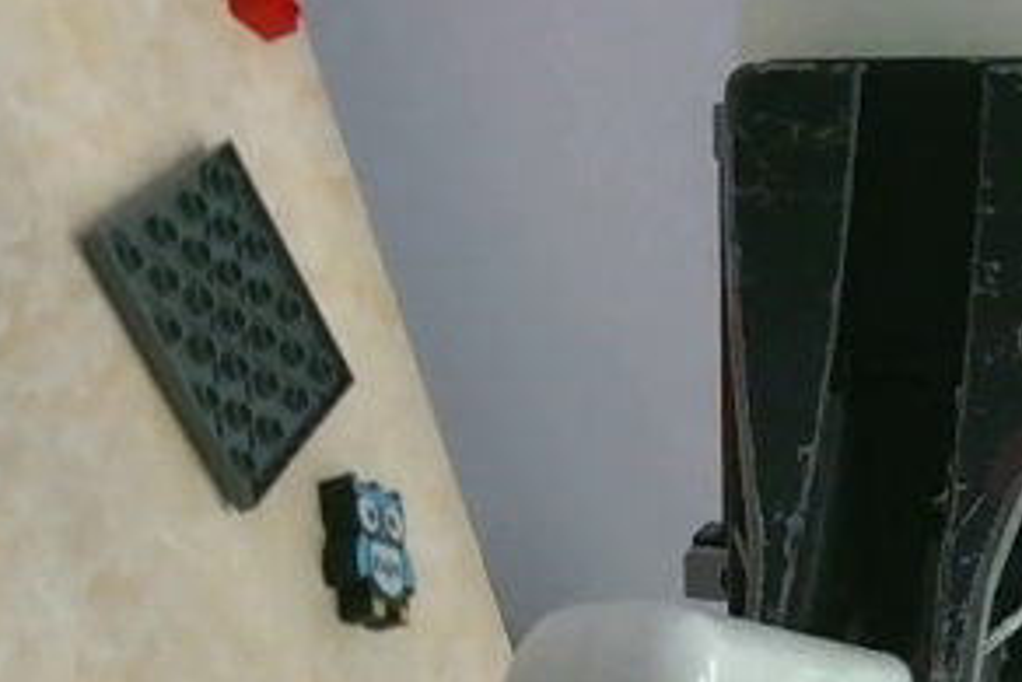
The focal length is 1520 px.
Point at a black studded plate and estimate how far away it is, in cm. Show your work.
Location: (183, 250)
Edges: (151, 186), (299, 448)
Size in pixels = √((299 - 151)² + (448 - 186)²) = 301 px
Real size ≈ 12.9 cm
Depth = focal length · real size / size in pixels = 1520 · 12.9 / 301 = 65.1 cm
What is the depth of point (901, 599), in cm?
20.9
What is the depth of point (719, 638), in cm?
11.5
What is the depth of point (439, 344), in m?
0.910
